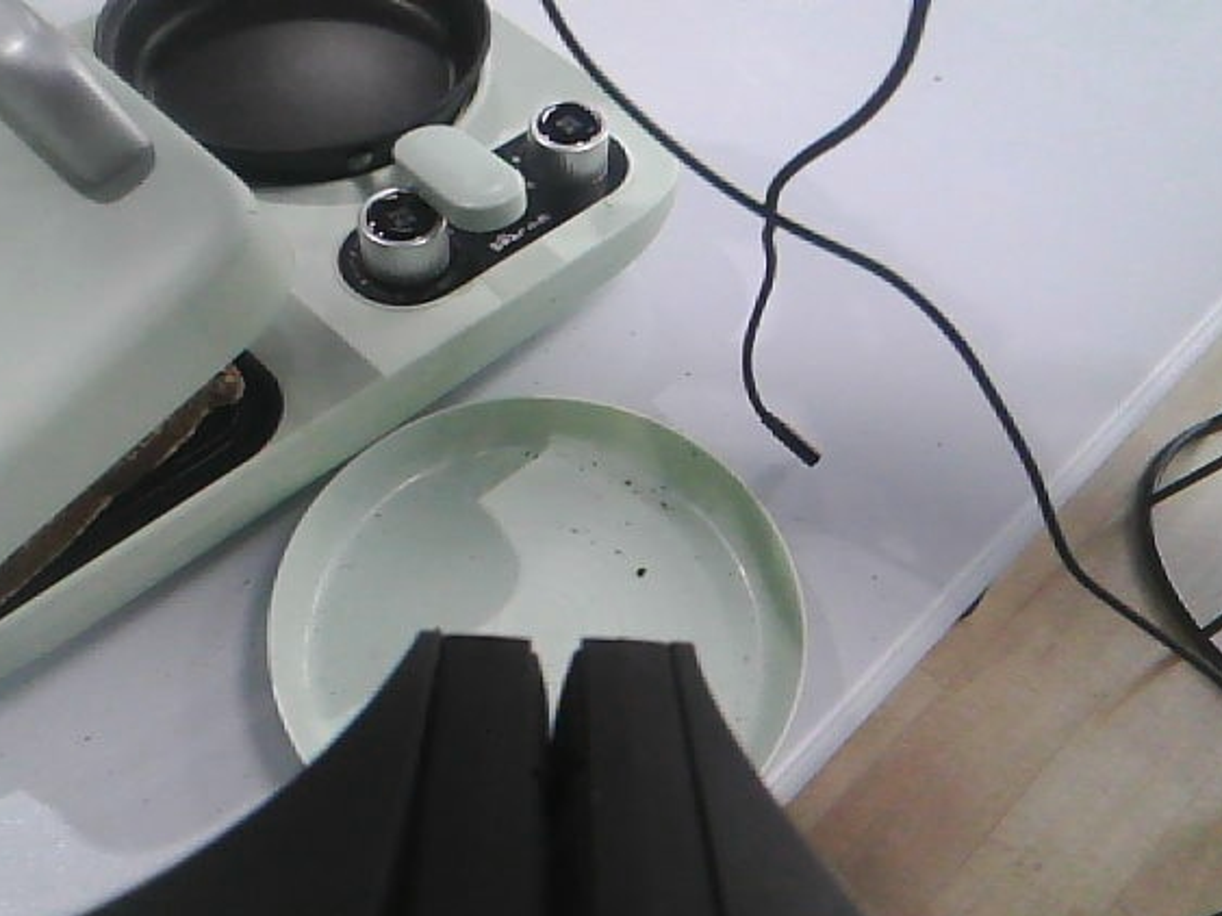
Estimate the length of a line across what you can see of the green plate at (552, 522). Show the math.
Actual span ≈ 18.2 cm
Edge pixels: (279, 576), (798, 586)
Span in the image = √((798 − 279)² + (586 − 576)²) = 519 px
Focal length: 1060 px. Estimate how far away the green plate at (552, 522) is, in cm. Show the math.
Depth = focal length × actual span ÷ span in the image = 1060 × 18.2 ÷ 519 = 37.2 cm
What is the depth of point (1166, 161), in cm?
54.7
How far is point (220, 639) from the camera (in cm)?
37.8
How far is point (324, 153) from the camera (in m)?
0.42
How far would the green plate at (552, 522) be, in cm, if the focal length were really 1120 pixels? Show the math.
Depth = focal length × actual span ÷ span in the image = 1120 × 18.2 ÷ 519 = 39.3 cm
